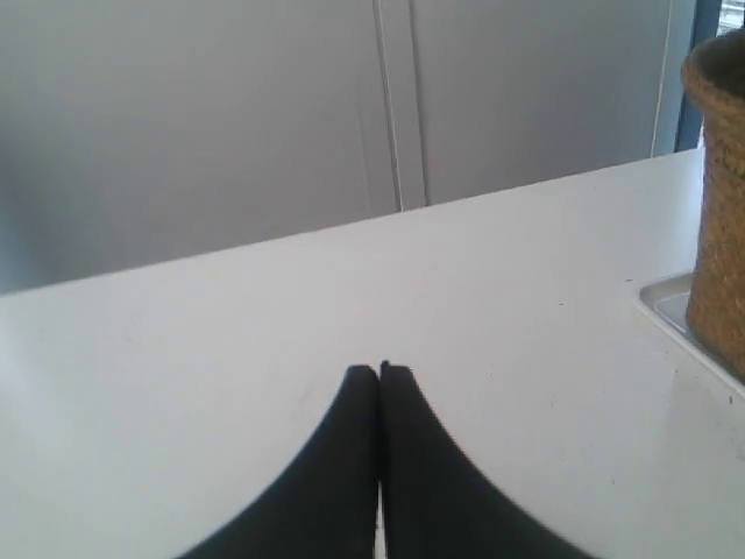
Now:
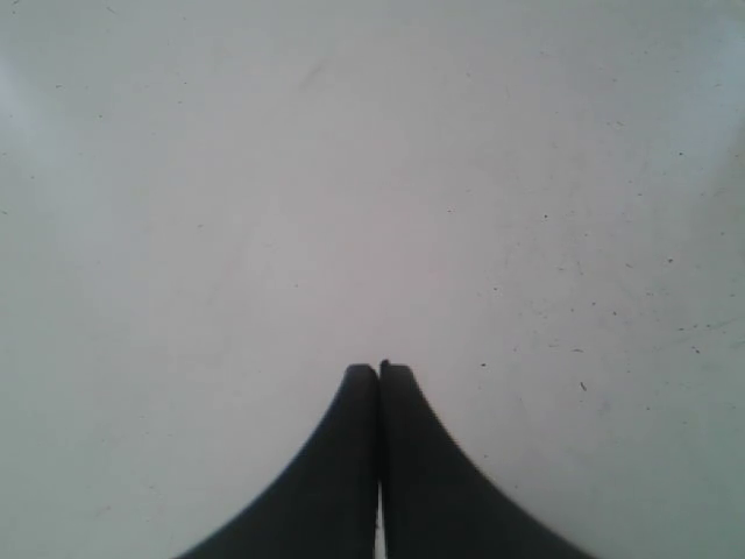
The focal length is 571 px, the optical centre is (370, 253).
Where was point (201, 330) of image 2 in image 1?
out of view
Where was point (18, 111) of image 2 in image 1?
[47, 456]
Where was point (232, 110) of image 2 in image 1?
[237, 447]
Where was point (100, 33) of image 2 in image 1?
[122, 365]
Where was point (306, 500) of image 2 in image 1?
on the gripper
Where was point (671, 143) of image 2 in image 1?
[608, 476]
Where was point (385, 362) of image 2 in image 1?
on the gripper
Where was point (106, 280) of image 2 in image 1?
out of view
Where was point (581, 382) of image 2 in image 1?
out of view
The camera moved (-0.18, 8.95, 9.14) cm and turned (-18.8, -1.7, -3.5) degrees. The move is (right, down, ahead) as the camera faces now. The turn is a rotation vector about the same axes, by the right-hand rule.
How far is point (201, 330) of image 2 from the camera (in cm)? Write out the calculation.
Same point in image 1: out of view, so can't triangulate
Depth by eye ≈ 28.4 cm
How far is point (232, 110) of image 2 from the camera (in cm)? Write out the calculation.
Same point in image 1: (237, 447)
Lens distortion: small
With the camera's turn undone = (237, 447) rotated by (18.8, 1.7, 3.5) degrees = (256, 245)
Disparity in y = 245 - 110 = 135 px
Pixels from centre = 245 - 253 = -8 px
Depth = (focal length × move down - pixels from centre × move ahead) / disparity = (571 × 8.95 - (-8) × 9.14) / 135 = (5110.45 - (-73.12)) / 135 = 5183.57 / 135 = 38.4 cm
